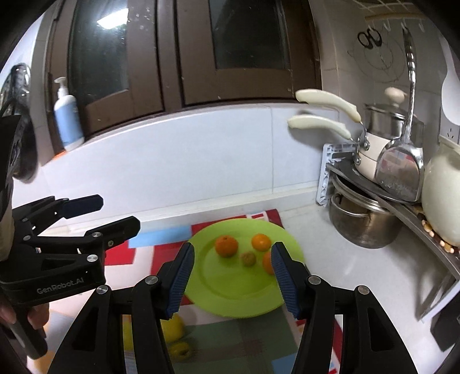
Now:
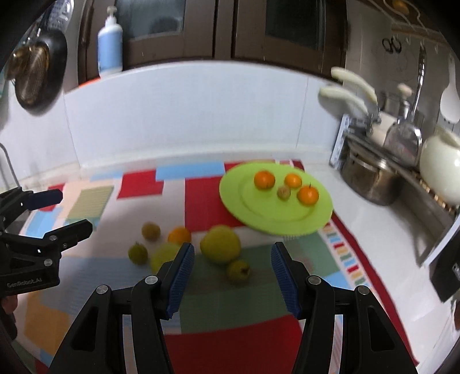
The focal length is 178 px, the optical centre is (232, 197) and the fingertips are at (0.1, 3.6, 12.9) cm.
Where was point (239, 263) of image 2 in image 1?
[178, 346]
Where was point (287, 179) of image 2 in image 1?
[253, 241]
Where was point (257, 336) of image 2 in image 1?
out of view
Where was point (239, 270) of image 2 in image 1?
[178, 352]
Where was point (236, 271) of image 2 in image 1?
[175, 353]
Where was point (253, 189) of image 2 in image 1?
[215, 258]
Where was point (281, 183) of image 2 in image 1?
[247, 247]
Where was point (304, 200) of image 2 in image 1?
[268, 270]
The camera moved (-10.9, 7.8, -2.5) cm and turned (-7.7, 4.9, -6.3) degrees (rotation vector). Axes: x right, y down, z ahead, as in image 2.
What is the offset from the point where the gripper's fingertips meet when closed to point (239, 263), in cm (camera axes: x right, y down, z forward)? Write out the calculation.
Same point in image 1: (178, 346)
Lens distortion: too large to triangulate
Depth by eye ≈ 19.9 cm
Right of the camera ≈ 0.8 cm
Down from the camera ≈ 7.7 cm
Offset = (right, down, depth) − fingertips = (0.8, 7.7, 19.9) − (0.1, 3.6, 12.9) = (0.7, 4.1, 7.0) cm
Would the fingertips close on that exact spot? no
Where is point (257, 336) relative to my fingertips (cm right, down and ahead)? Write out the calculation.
Same point in image 1: out of view, so can't triangulate
Depth by eye ≈ 14.8 cm
Right of the camera ≈ 2.7 cm
Down from the camera ≈ 15.0 cm
Offset = (right, down, depth) − fingertips = (2.7, 15.0, 14.8) − (0.1, 3.6, 12.9) = (2.6, 11.4, 1.9) cm
Would the fingertips close on that exact spot? no
